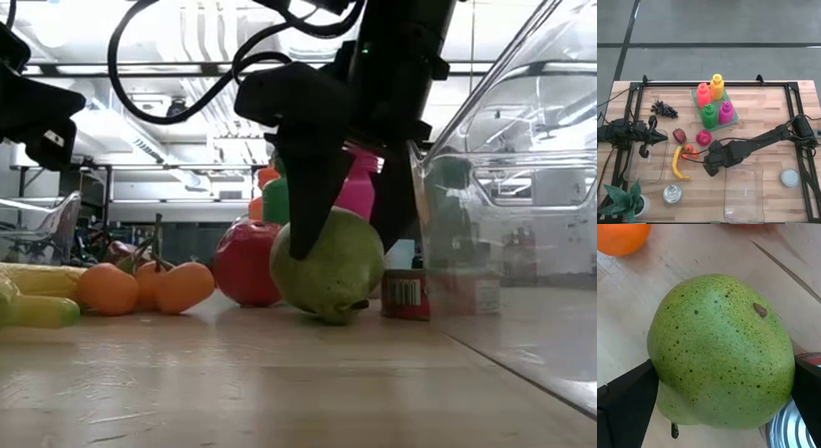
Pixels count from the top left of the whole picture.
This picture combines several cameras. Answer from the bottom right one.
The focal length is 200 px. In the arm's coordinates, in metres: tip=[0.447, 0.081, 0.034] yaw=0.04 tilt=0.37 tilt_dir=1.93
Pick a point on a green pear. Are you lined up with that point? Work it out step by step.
Green pear: at (722, 351)
Where the gripper would land: (728, 370)
Gap right in the image ~ -0.001 m
Gap up in the image ~ 0.013 m
Image right, in the arm's axes = (cos(yaw), sin(yaw)) = (cos(0.04), sin(0.04)) = (0.999, 0.040)
Image up, in the arm's axes = (-sin(yaw), cos(yaw)) = (-0.040, 0.999)
Move = gap right * image right + gap up * image up = -0.001 * (0.999, 0.040) + 0.013 * (-0.040, 0.999) = (-0.002, 0.013) m
New position = tip + move = (0.447, 0.081) + (-0.002, 0.013) = (0.445, 0.094) m
Distance to move = sqrt((-0.002)**2 + 0.013**2) = 0.013 m
Lined up (within 0.02 m)? 0.013 < 0.02, so yes
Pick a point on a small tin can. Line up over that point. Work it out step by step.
Small tin can: at (793, 426)
Where the gripper would land: (728, 370)
Gap right in the image ~ 0.037 m
Gap up in the image ~ -0.032 m
Image right, in the arm's axes = (cos(yaw), sin(yaw)) = (cos(0.04), sin(0.04)) = (0.999, 0.040)
Image up, in the arm's axes = (-sin(yaw), cos(yaw)) = (-0.040, 0.999)
Move = gap right * image right + gap up * image up = 0.037 * (0.999, 0.040) + (-0.032) * (-0.040, 0.999) = (0.038, -0.030) m
New position = tip + move = (0.447, 0.081) + (0.038, -0.030) = (0.485, 0.051) m
Distance to move = sqrt(0.038**2 + (-0.030)**2) = 0.048 m
Already lined up (within 0.02 m)? 0.048 >= 0.02, so no
